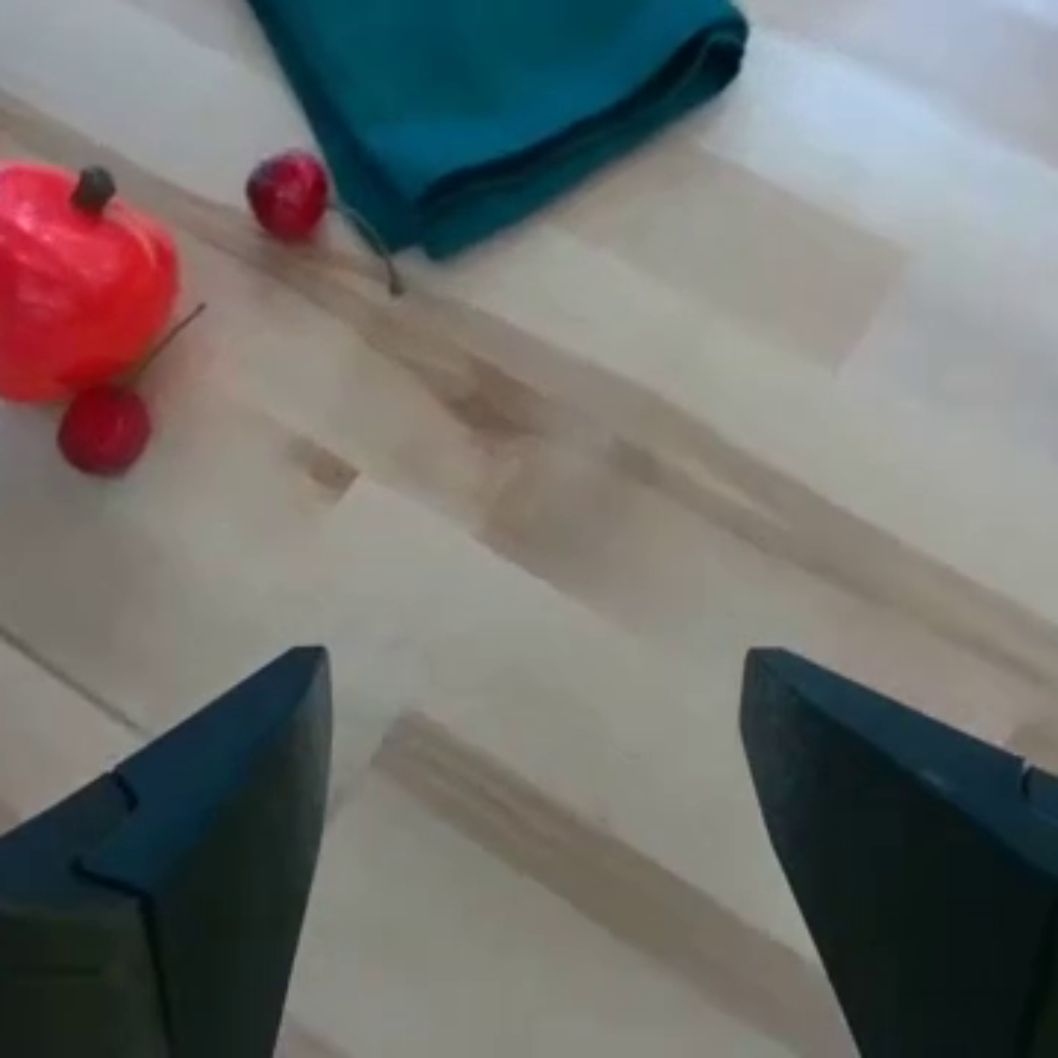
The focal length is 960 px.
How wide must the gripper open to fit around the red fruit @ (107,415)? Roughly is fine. Looks like 23 millimetres.
